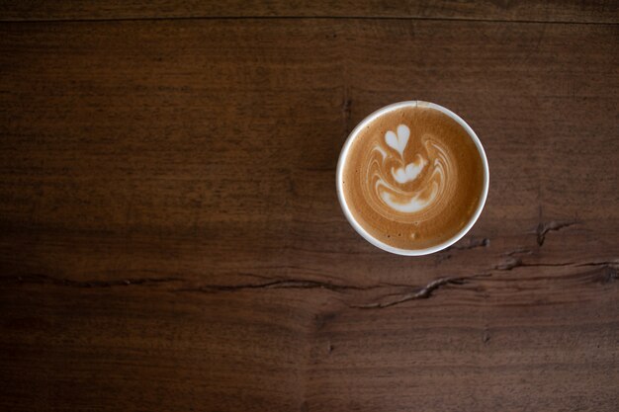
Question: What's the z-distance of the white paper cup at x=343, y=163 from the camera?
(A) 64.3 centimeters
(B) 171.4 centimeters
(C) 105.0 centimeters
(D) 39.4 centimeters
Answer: (D)

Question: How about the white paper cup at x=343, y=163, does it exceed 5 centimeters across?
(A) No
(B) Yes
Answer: (B)

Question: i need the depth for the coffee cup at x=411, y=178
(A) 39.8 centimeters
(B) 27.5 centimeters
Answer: (A)

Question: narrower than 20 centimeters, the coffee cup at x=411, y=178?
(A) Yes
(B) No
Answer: (A)

